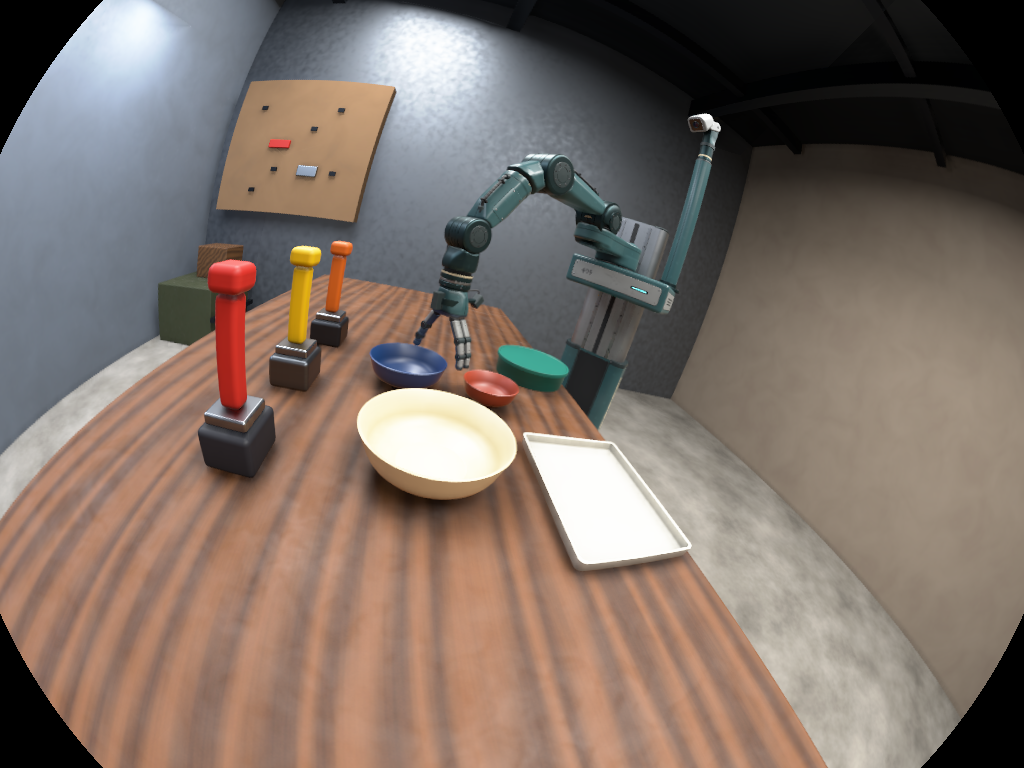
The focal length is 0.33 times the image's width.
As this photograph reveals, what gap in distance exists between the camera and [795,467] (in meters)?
2.33

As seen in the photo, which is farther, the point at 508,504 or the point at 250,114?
the point at 250,114

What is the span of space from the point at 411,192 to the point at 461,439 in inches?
113.05

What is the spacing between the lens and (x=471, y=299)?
0.65m

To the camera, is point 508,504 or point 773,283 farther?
point 773,283

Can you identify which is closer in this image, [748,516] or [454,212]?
[748,516]

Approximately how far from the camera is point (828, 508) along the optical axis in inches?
74.20

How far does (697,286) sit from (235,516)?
14.474ft

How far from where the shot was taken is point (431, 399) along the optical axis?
0.49m

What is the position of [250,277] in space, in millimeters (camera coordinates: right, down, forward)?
(-254, -104, 249)

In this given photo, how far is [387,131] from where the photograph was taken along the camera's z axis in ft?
7.45

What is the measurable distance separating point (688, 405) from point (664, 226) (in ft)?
7.24

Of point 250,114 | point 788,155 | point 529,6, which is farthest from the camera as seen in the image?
point 788,155

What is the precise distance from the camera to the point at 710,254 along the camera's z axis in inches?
135.47

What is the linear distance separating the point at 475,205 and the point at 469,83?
294.3cm

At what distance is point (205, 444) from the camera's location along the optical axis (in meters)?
0.26

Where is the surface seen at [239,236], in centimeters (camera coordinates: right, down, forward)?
(-262.9, -142.3, 229.6)

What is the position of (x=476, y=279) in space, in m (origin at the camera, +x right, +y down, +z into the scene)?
(-0.334, -0.982, 3.065)

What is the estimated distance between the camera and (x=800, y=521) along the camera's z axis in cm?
206.9

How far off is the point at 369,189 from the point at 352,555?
311.4 cm

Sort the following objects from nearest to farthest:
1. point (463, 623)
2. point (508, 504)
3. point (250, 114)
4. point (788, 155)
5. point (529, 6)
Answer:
1. point (463, 623)
2. point (508, 504)
3. point (529, 6)
4. point (250, 114)
5. point (788, 155)

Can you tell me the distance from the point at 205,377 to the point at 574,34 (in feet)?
13.32

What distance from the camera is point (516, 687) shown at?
7.61 inches
